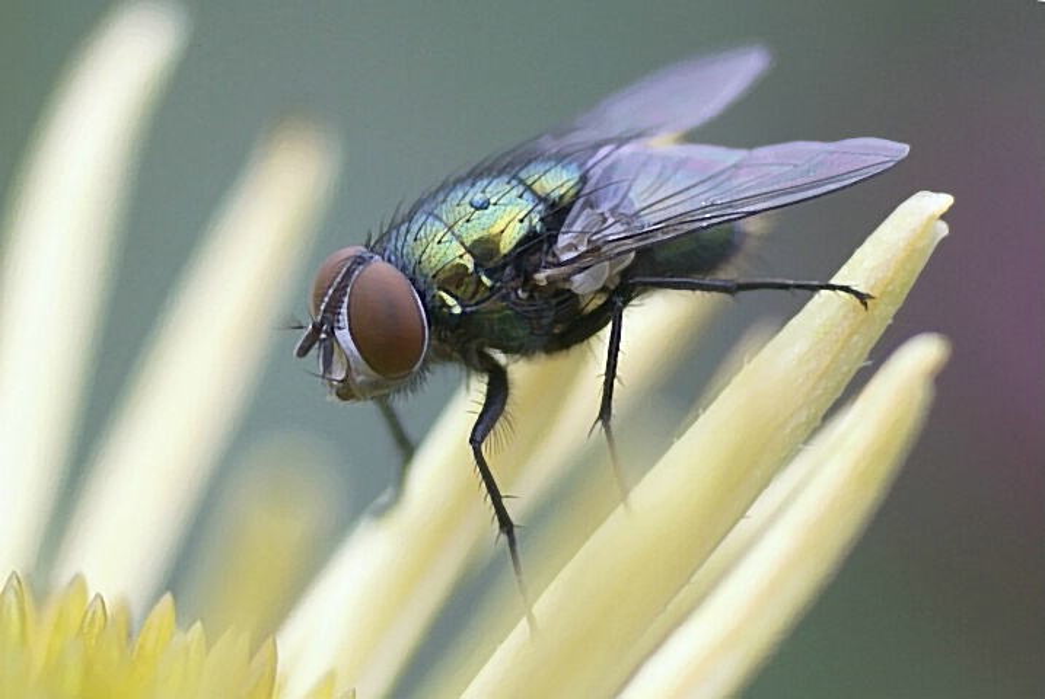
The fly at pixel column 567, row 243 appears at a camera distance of 4 cm.
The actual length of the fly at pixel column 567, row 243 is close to 1 cm.
